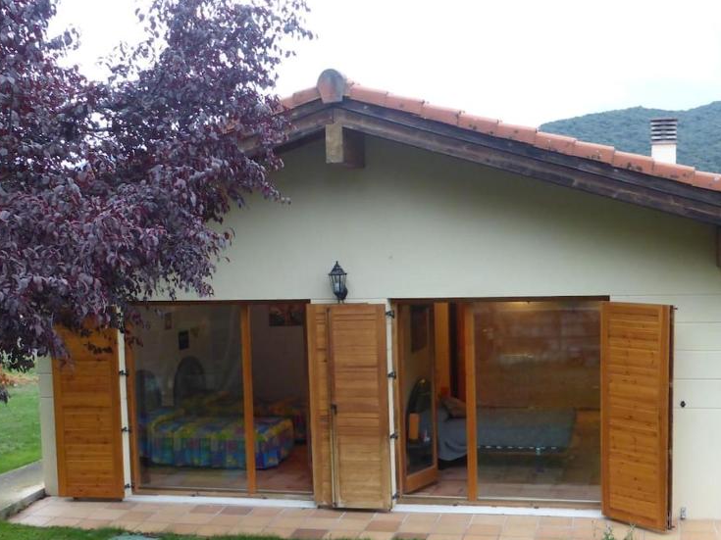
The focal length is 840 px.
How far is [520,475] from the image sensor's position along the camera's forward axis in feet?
29.0

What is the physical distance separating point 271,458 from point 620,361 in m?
4.13

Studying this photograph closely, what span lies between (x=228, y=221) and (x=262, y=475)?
115 inches

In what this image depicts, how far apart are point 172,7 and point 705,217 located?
4710 millimetres

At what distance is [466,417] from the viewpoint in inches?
350

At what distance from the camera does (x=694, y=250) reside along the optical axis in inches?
310

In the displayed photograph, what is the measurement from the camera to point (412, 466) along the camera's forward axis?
29.8 ft

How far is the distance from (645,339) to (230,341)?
447 centimetres

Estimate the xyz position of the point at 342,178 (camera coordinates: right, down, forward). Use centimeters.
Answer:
(-18, -95, 884)

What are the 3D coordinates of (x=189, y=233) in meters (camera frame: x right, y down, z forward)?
(-1.11, -0.23, 5.56)

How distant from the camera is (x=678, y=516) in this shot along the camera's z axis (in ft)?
26.1

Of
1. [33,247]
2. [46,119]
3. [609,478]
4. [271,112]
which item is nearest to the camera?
[33,247]

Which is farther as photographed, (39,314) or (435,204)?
(435,204)

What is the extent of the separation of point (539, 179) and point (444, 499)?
350 cm

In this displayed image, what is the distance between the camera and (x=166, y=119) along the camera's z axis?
601 centimetres

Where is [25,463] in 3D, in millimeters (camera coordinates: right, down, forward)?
(-4579, 2643, 11567)

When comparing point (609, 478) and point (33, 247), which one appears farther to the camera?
point (609, 478)

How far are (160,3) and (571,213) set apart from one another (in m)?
4.27

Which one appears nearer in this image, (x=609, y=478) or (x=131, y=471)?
(x=609, y=478)

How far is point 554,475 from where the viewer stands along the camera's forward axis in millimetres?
8716

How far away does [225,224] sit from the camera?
9102 millimetres

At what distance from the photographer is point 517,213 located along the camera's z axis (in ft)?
27.4

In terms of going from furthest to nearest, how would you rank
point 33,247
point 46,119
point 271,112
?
1. point 271,112
2. point 46,119
3. point 33,247
